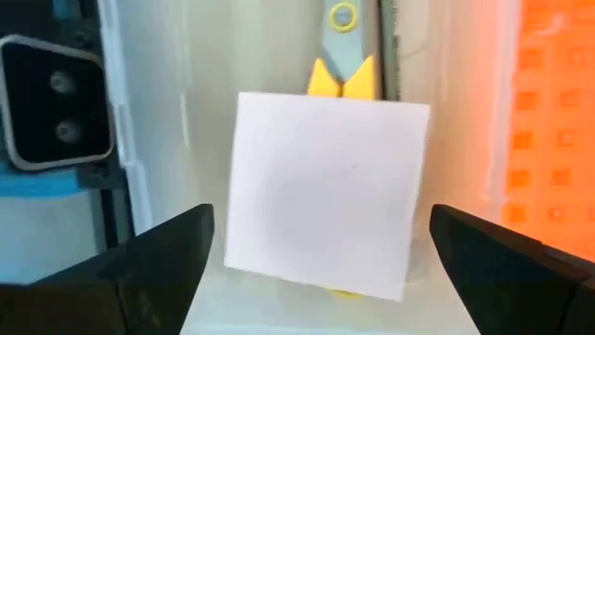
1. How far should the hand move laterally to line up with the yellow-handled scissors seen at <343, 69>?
0.9 cm right.
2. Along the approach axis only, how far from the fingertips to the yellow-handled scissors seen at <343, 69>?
3.7 cm.
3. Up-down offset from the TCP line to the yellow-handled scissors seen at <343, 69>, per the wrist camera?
5.0 cm up.
